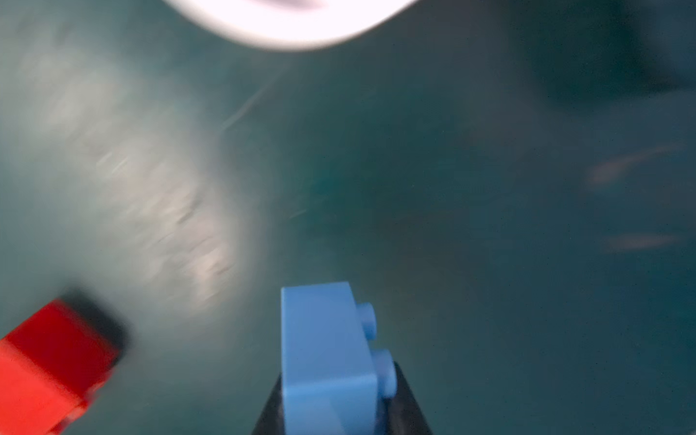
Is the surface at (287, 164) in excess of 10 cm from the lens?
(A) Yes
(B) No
(A) Yes
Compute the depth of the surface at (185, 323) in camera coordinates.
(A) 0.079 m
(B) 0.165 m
(B) 0.165 m
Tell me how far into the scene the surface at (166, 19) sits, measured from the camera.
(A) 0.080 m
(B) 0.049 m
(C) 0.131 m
(C) 0.131 m
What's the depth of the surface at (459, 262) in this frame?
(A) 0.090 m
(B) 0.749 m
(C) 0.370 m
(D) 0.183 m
(D) 0.183 m
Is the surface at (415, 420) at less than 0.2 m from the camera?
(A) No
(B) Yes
(B) Yes
